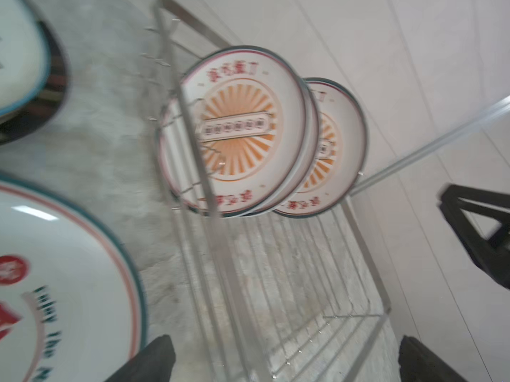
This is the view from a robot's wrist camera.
The distance separating the red-lettered plate at (x=343, y=143) from the fingertips is 30.9 cm.
Counting only the direction the gripper points, the dish rack at (x=290, y=299) is ahead of the jaw tips by 22.0 cm.
In the photo, the dish rack at (x=290, y=299) is found to the right of the gripper.
